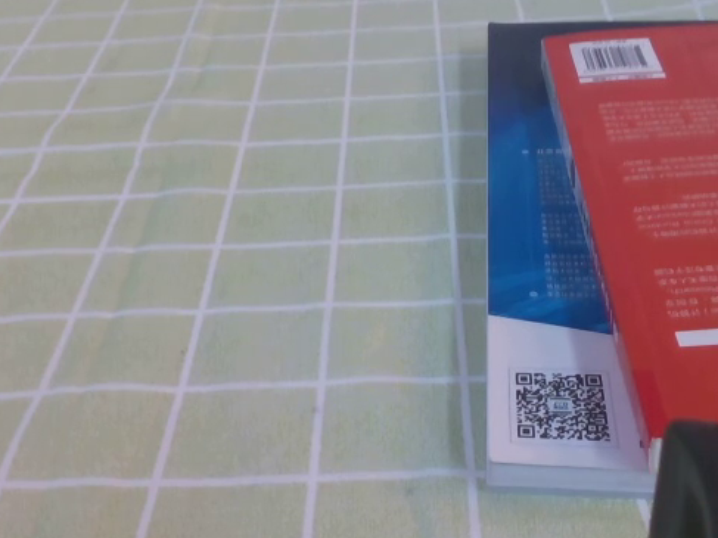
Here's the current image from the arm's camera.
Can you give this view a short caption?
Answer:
A red book rests on top of a blue and white one on a pale green cloth with white grid lines.
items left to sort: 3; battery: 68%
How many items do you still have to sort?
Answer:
I still have 3 items to sort.
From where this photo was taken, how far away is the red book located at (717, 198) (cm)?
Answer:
31.7 centimeters
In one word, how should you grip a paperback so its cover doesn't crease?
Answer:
Gently
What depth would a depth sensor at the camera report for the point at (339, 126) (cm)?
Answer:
44.2 centimeters
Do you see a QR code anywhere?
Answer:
Yes, I can see a QR code.
